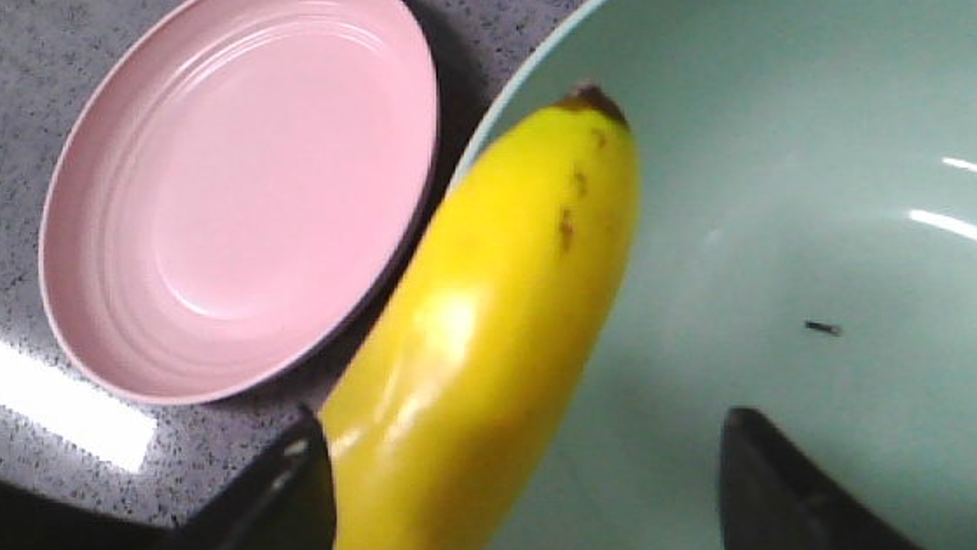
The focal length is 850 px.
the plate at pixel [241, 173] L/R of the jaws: Left
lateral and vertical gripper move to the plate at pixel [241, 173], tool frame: 12.0 cm left, 3.6 cm down
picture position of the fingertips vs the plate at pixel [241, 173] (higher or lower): Lower
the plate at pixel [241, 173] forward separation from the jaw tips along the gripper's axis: 27.5 cm
